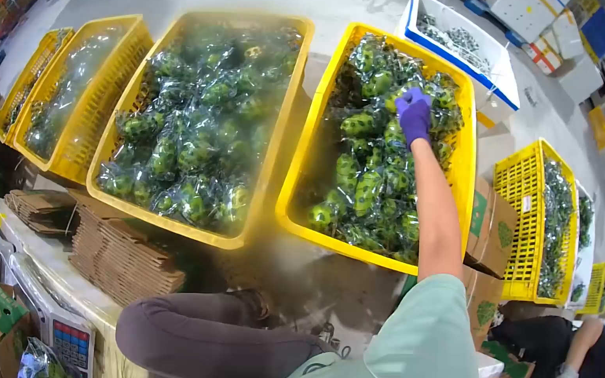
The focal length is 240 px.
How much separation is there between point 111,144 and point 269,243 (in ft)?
1.596

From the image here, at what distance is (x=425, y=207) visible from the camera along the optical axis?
338mm

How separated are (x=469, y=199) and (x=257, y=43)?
675mm

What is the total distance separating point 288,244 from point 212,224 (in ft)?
0.837

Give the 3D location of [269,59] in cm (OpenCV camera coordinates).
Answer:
(-8.6, -34.5, 57.5)

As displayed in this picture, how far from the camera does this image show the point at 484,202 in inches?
23.74

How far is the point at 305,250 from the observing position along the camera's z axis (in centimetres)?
67.3

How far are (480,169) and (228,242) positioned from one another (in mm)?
1466

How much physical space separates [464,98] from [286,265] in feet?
2.357

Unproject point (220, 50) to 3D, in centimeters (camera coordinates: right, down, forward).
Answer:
(-20.8, -35.7, 52.2)

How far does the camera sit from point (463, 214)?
457 mm

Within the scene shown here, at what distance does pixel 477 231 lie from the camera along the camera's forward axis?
1.912ft

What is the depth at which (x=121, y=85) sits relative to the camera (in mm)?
555

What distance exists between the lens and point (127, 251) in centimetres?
41.7

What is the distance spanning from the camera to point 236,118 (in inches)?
19.54

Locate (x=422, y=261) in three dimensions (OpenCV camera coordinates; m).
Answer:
(0.165, 0.101, 0.293)

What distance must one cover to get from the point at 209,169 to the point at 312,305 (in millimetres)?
483

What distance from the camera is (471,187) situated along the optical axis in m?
0.464
